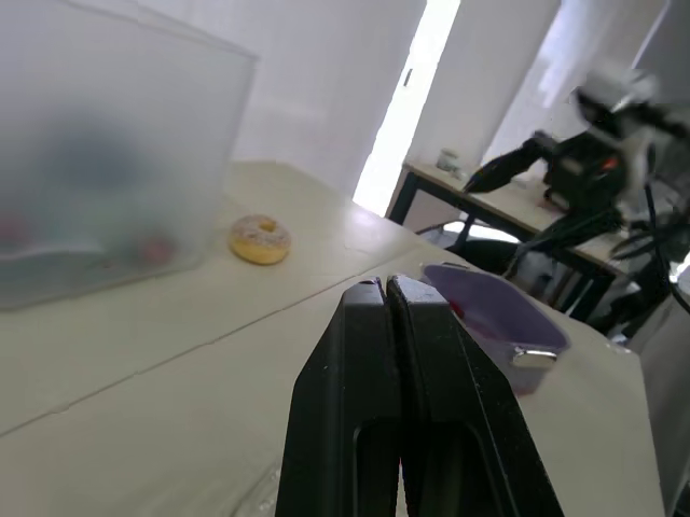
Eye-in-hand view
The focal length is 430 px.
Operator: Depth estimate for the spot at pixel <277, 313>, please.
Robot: Its depth is about 432 mm.
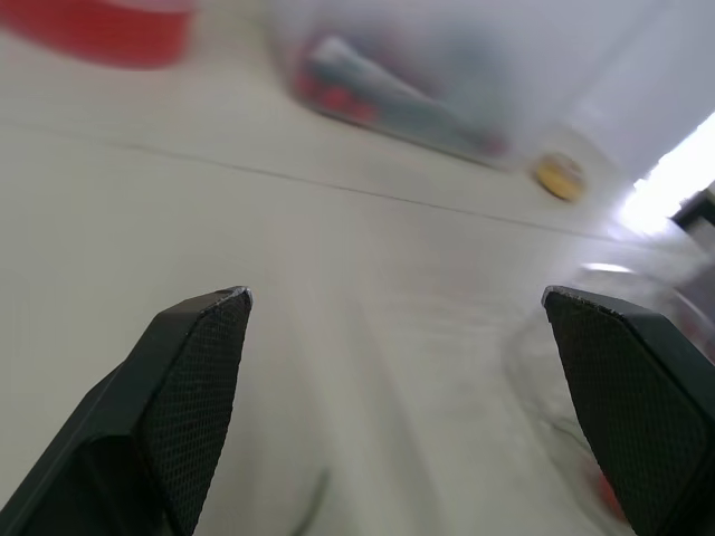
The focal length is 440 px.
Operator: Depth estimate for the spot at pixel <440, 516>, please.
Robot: Its depth is about 186 mm.
